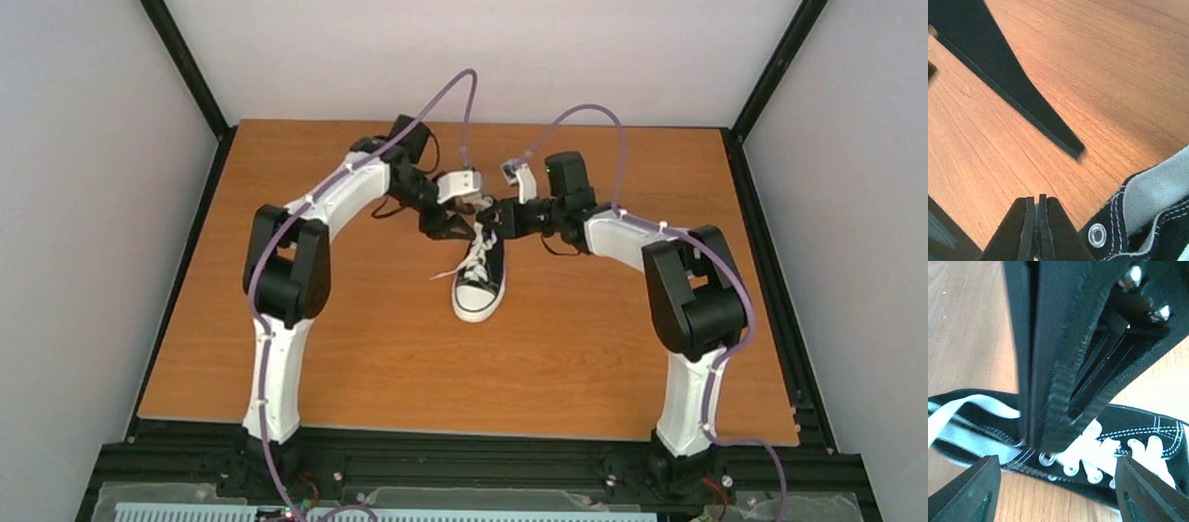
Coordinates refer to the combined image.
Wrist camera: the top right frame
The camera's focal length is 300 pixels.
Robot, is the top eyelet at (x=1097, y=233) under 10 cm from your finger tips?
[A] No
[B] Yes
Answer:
[B] Yes
